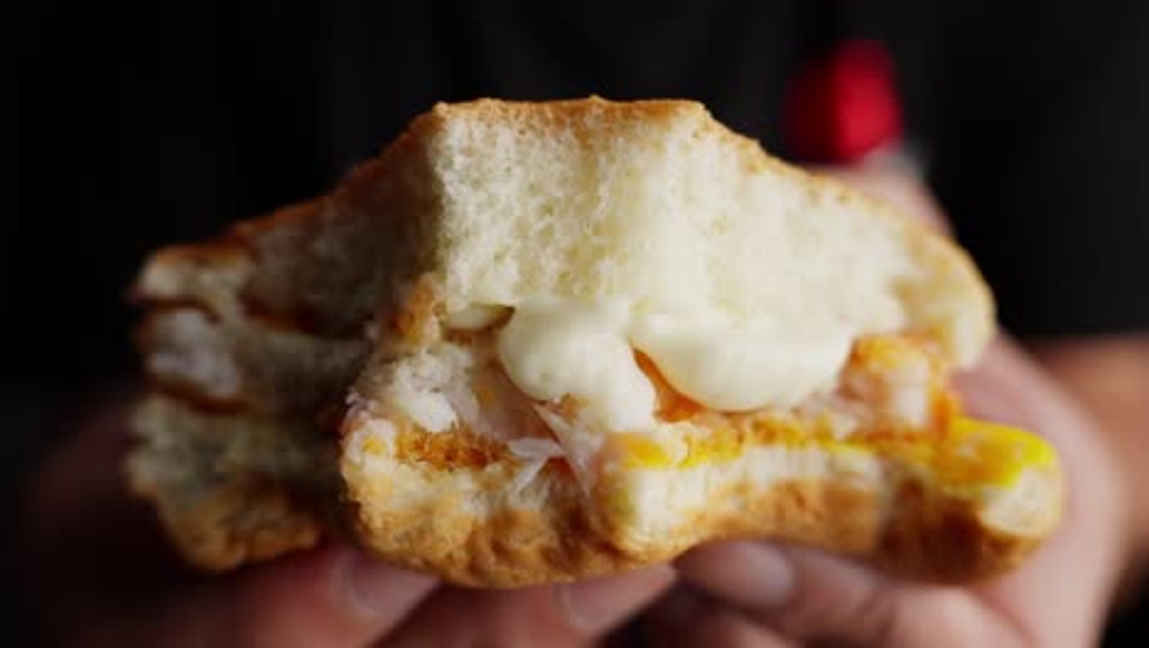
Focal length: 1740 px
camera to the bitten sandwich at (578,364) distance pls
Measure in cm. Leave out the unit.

18.0

